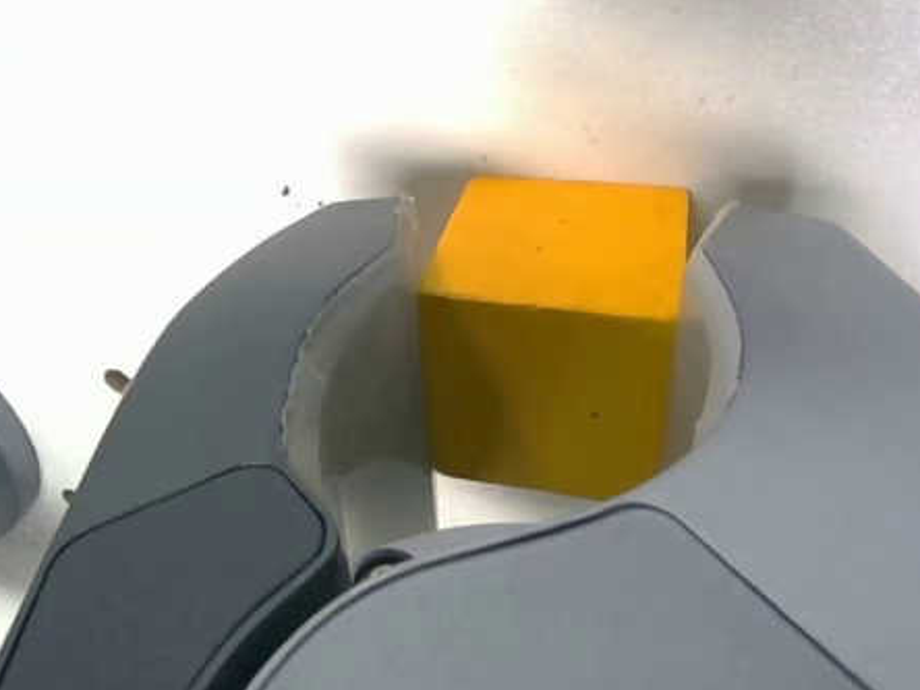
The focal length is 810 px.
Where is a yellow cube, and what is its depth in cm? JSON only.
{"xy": [556, 332], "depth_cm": 11.8}
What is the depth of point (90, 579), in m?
0.067
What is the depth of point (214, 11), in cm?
15.0
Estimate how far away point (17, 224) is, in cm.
19.7
